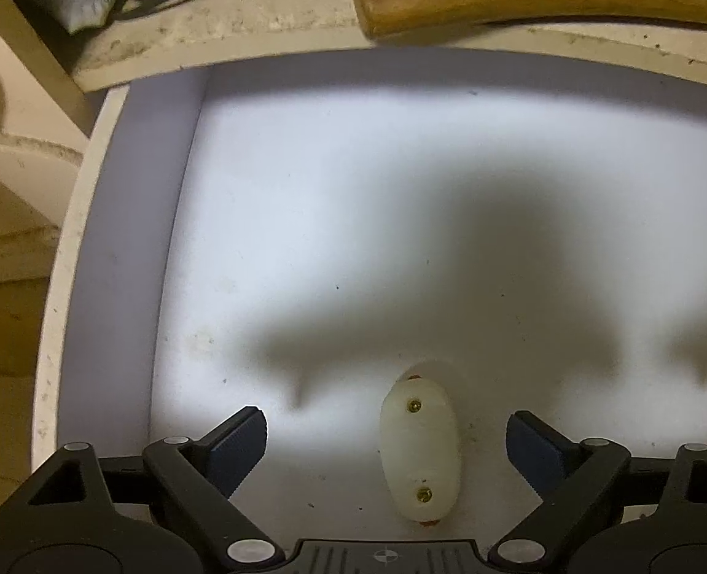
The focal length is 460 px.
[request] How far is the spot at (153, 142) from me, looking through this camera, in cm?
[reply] 19.5 cm.
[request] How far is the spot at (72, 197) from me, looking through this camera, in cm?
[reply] 15.5 cm.
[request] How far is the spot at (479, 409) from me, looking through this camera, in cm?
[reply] 17.9 cm.
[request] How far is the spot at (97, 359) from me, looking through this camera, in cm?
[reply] 15.6 cm.
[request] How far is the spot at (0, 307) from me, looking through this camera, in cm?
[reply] 35.5 cm.
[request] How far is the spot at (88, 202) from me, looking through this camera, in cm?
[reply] 15.3 cm.
